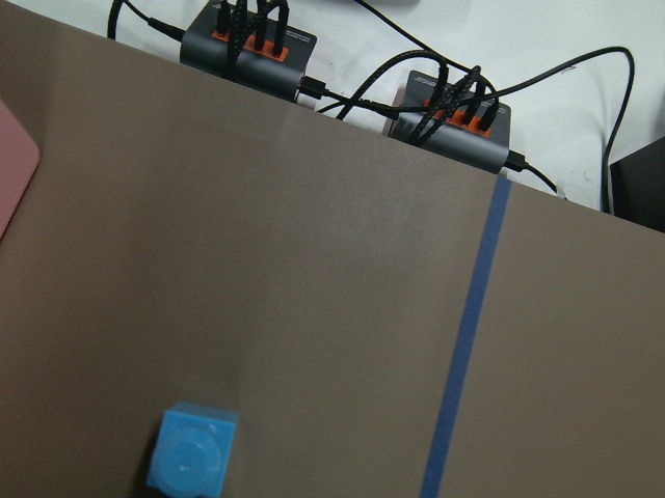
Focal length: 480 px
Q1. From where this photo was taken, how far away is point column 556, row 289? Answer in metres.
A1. 0.289 metres, roughly.

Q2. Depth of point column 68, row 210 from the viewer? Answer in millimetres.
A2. Close to 254 millimetres.

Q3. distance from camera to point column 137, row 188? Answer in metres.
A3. Maybe 0.262 metres.

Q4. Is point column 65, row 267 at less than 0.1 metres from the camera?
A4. No.

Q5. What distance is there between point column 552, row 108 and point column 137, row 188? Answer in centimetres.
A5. approx 37.0 centimetres

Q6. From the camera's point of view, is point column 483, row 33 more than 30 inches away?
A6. No.

